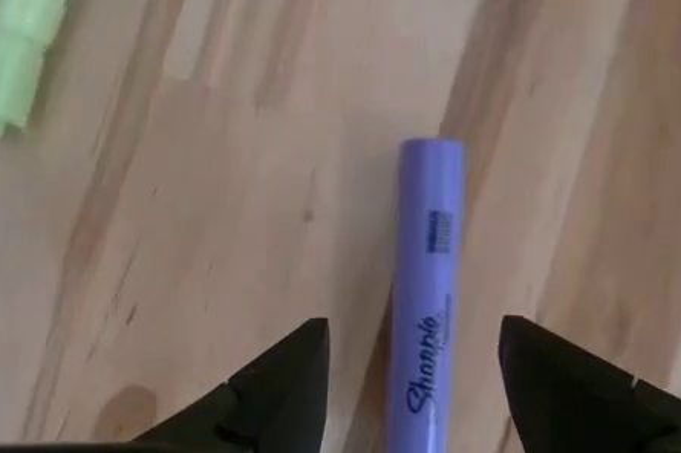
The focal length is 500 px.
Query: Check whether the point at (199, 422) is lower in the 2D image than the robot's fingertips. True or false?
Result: True.
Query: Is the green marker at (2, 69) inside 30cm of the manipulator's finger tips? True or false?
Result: true
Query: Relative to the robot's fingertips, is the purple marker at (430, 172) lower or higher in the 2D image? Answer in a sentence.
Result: The purple marker at (430, 172) is higher in the 2D image.
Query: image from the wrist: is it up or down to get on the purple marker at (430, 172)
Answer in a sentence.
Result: The gripper, to aim squarely at the purple marker at (430, 172), must move in the image up.
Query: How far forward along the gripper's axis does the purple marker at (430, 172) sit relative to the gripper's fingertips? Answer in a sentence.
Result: The approach-axis offset between the TCP and the purple marker at (430, 172) is 3.9cm.
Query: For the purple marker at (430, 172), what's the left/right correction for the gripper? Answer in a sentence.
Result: The TCP must translate sideways to align with the purple marker at (430, 172), by 0.5cm to the right.
